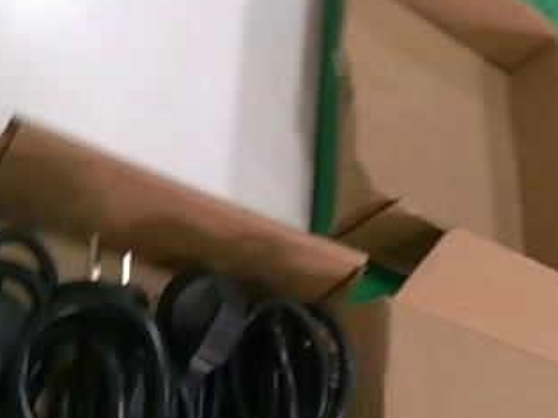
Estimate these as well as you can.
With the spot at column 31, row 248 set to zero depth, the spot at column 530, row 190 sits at 250 millimeters.
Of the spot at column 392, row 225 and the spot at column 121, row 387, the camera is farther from the spot at column 392, row 225.
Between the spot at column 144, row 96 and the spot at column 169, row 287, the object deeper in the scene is the spot at column 144, row 96.
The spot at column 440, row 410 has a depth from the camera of 331 millimeters.
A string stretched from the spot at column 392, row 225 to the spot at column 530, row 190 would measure 200 millimeters.
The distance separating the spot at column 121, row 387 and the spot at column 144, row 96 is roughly 177 millimeters.
